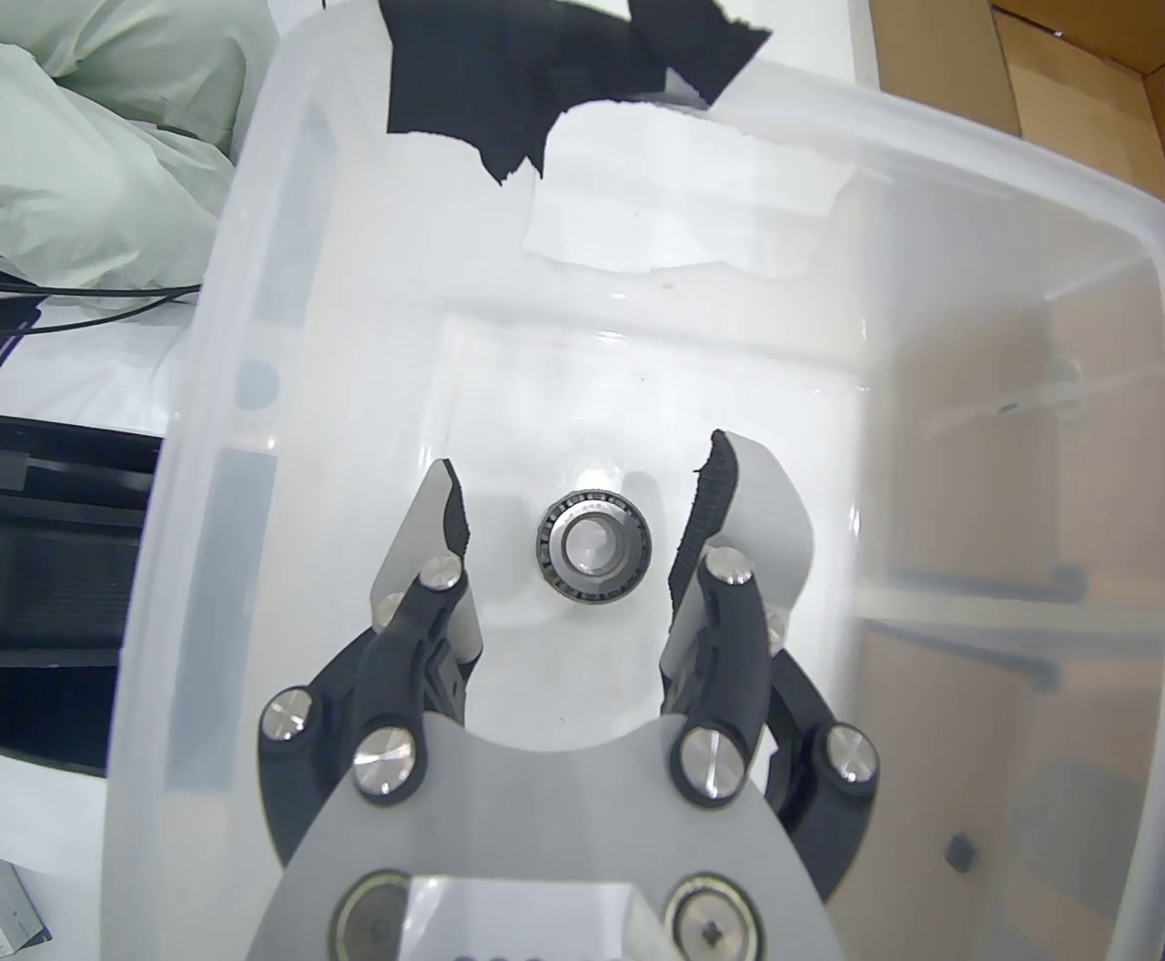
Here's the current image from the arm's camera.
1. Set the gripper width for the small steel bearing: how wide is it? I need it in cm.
Maybe 3.7 centimetres.
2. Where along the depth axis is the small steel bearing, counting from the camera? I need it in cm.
Approximately 15.2 centimetres.
